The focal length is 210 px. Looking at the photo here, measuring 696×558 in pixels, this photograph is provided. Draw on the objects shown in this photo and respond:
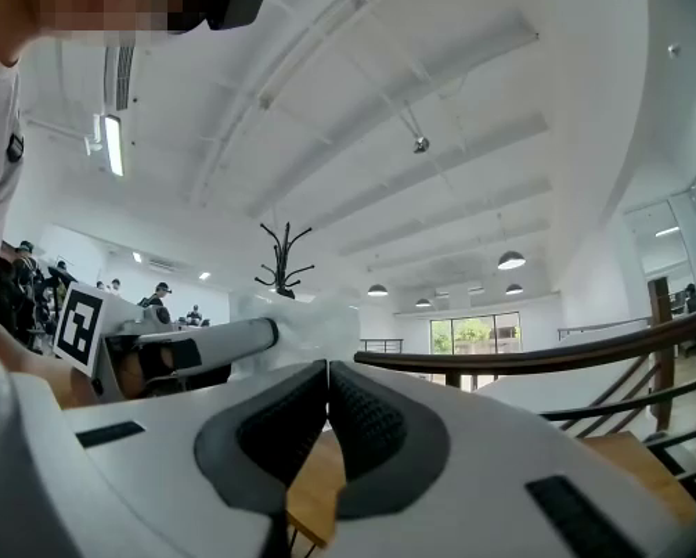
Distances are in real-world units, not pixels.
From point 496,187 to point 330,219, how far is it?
4324 millimetres

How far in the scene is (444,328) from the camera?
825.7 centimetres

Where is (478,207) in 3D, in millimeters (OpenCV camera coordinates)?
(3425, -1789, 4875)

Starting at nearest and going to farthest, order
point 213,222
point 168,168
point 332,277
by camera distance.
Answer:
1. point 168,168
2. point 213,222
3. point 332,277

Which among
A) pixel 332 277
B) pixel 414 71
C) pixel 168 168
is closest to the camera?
pixel 414 71

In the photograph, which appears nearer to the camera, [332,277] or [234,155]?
[234,155]

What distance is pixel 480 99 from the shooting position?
7.686ft

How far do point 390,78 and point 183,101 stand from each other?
10.509 ft

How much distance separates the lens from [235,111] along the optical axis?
2267mm

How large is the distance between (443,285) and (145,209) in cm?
1082.2

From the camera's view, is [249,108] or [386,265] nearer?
[249,108]

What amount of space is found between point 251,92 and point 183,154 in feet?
7.007

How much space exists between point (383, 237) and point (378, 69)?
479.8 centimetres

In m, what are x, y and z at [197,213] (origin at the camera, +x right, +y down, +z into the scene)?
(-4.136, -1.738, 4.711)

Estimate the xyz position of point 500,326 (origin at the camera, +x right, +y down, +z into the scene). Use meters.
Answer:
(6.401, 2.065, 7.925)

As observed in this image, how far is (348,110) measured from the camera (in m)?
2.679

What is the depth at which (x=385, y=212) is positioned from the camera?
5.494 m

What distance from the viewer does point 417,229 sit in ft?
19.586

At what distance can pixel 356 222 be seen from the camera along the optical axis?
19.546 feet

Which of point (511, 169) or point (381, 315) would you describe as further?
point (381, 315)

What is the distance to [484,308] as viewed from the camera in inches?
313.84

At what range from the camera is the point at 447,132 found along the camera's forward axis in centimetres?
306.5

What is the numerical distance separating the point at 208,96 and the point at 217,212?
3412 millimetres
